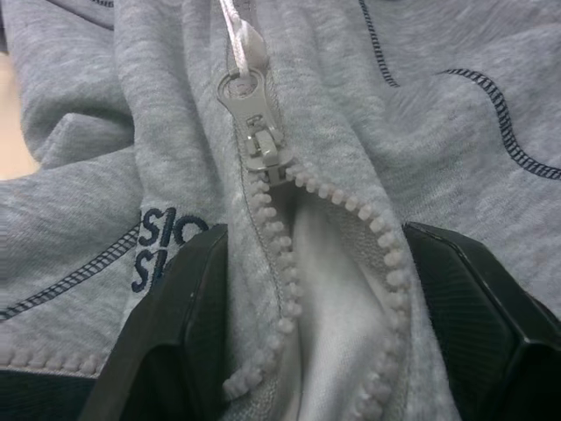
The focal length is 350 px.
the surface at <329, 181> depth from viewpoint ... 8.5 centimeters
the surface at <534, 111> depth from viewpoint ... 10.6 centimeters
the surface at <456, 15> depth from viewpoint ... 13.5 centimeters
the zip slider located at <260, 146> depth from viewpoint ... 9.0 centimeters
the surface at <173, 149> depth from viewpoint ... 10.2 centimeters
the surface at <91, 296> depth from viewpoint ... 8.8 centimeters
